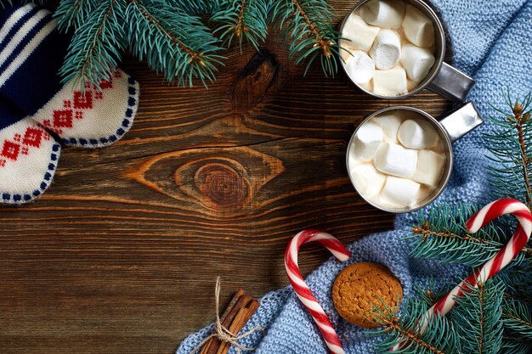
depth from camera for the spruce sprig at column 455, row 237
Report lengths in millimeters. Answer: 640 millimeters
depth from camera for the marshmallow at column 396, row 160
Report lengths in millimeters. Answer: 669 millimeters
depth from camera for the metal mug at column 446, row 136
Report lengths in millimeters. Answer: 666 millimeters
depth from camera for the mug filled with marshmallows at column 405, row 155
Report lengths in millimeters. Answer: 673 millimeters
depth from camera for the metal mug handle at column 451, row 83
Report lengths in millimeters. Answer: 673 millimeters
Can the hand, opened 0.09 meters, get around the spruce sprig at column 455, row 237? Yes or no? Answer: yes
